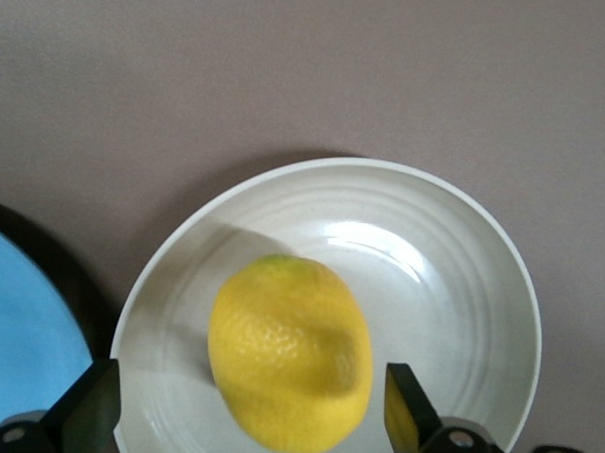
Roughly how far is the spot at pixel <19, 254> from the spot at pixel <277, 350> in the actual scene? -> 104 mm
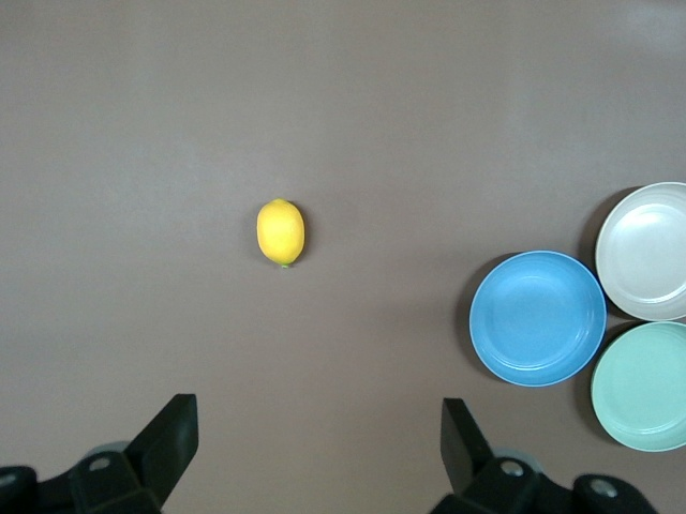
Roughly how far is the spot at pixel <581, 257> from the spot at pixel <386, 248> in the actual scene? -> 285 mm
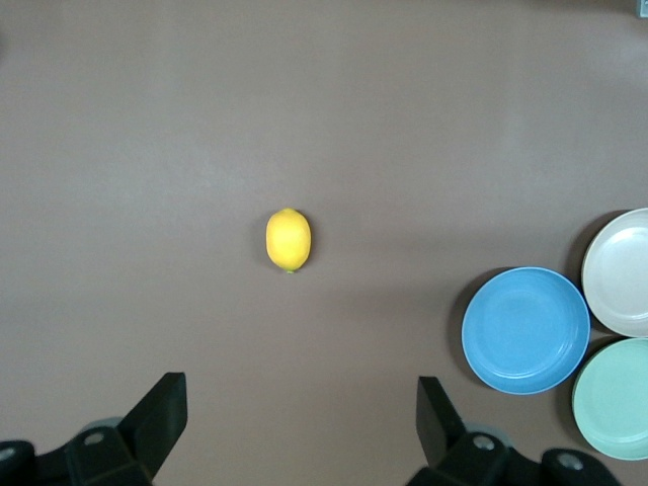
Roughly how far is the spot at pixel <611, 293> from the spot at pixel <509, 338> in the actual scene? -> 169 mm
